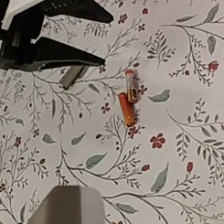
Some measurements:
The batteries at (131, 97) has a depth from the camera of 35.4 cm.
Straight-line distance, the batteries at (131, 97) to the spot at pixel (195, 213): 15.1 cm.
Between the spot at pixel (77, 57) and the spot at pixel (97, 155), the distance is 12.8 cm.
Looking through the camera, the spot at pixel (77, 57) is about 28.4 cm away.
